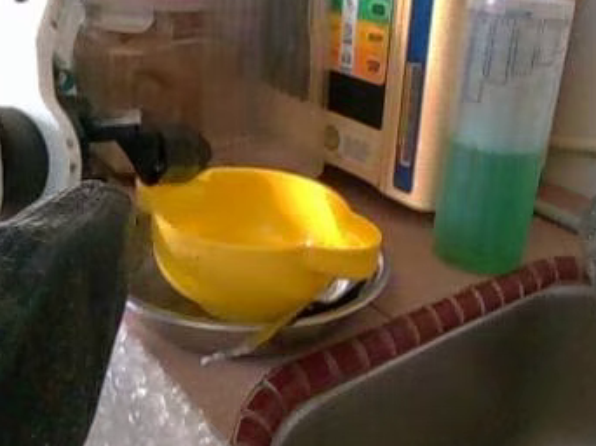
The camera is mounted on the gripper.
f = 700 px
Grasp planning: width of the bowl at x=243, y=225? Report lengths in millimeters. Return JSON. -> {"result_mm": 110}
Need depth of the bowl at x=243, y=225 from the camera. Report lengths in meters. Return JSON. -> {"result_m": 0.415}
